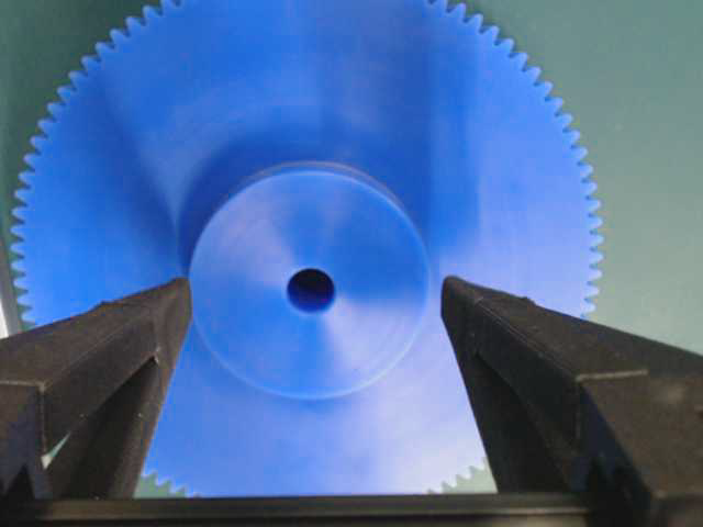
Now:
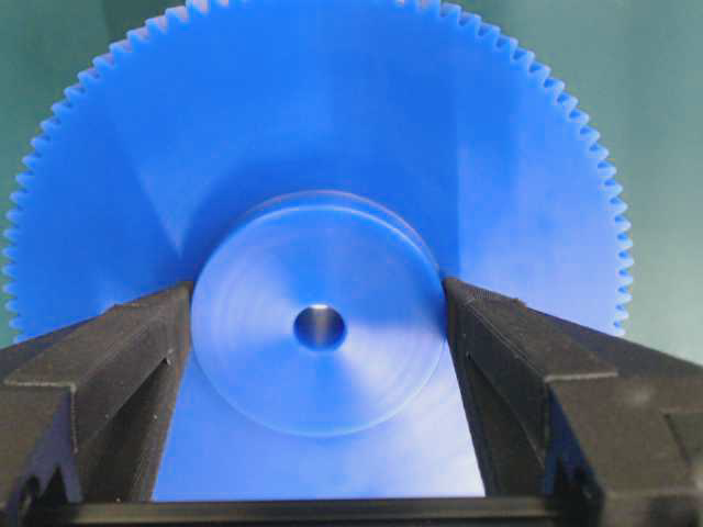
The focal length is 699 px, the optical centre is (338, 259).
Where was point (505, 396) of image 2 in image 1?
on the gripper
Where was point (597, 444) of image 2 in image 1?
on the gripper
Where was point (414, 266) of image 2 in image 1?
moved
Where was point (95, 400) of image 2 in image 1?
on the gripper
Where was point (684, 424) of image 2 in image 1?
on the gripper
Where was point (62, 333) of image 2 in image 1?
on the gripper
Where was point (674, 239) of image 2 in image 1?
out of view
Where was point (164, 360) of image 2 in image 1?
on the gripper
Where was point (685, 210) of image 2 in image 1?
out of view
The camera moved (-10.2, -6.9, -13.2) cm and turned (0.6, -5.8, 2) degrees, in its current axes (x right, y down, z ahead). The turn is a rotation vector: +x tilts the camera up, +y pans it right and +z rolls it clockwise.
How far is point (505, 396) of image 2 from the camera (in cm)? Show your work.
Match in image 1: it moves with the camera, so can't triangulate
Depth ≈ 11.8 cm
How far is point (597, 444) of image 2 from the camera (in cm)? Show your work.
Match in image 1: it moves with the camera, so can't triangulate
Depth ≈ 8.7 cm
